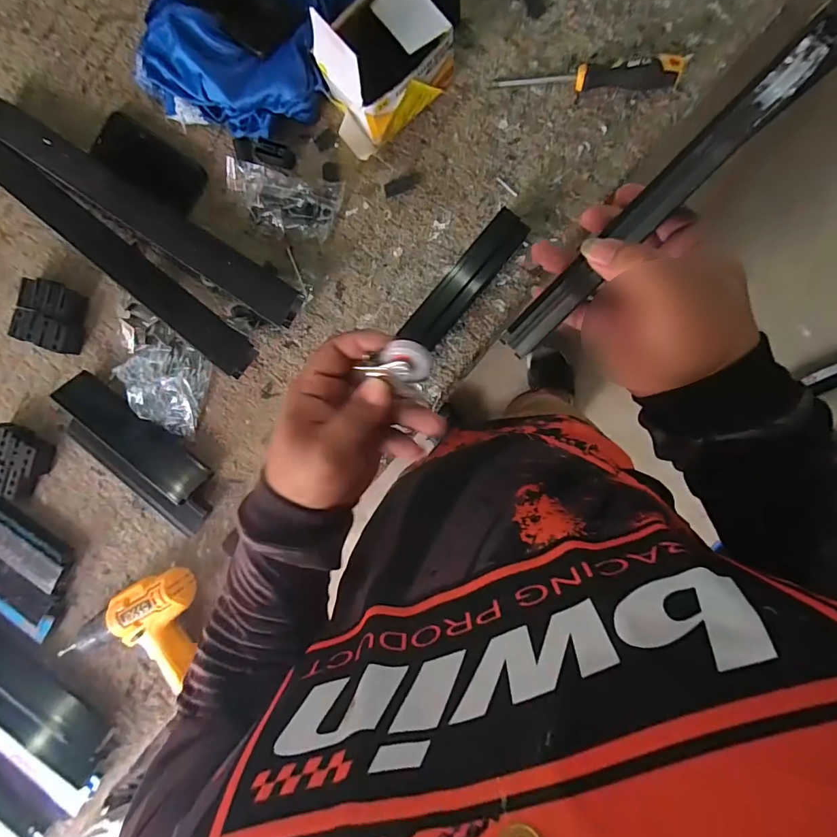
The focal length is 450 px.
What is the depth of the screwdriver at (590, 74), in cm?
50.0
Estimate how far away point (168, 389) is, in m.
0.59
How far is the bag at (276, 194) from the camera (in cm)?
56.6
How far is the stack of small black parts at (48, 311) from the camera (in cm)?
62.5
